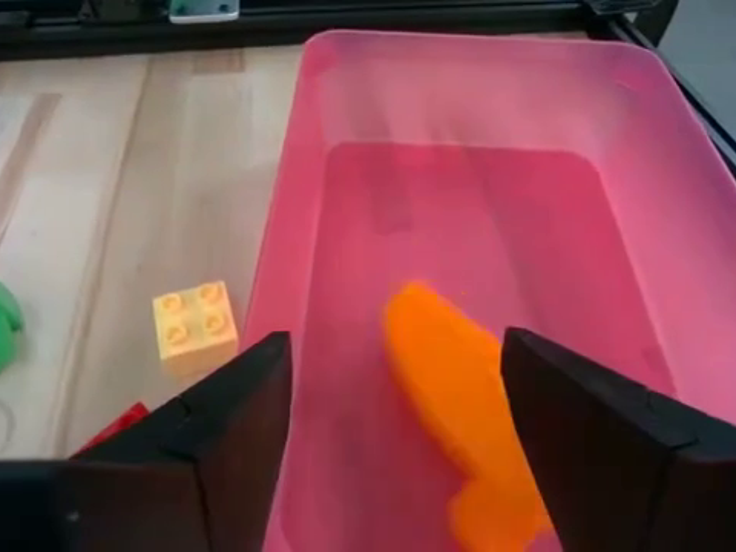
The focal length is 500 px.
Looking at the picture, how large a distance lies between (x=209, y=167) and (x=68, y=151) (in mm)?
90

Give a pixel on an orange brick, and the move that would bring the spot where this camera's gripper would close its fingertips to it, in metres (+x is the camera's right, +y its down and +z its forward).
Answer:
(463, 414), offset (0.024, 0.031, 0.065)

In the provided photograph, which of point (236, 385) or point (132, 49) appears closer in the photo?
point (236, 385)

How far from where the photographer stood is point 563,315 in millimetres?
239

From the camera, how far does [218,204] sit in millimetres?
276

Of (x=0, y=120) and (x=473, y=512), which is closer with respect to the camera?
(x=473, y=512)

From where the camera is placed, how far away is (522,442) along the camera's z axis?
0.097 m

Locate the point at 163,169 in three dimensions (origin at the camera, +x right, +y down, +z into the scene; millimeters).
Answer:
(-121, -63, 293)

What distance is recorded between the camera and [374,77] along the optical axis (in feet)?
0.932

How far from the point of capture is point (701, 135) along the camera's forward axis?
0.222 m

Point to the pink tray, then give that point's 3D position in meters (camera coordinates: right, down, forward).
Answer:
[331,183], at (-0.021, -0.053, 0.288)

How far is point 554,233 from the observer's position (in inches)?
10.59

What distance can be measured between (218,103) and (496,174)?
0.189 m

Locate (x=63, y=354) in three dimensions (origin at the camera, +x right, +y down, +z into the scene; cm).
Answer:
(-13.6, 3.5, 21.9)

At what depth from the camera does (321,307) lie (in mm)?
238

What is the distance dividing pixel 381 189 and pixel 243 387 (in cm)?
22.0

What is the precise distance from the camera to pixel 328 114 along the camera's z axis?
294 millimetres

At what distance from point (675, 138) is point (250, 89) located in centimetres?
25.8

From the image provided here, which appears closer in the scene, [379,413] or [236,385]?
[236,385]
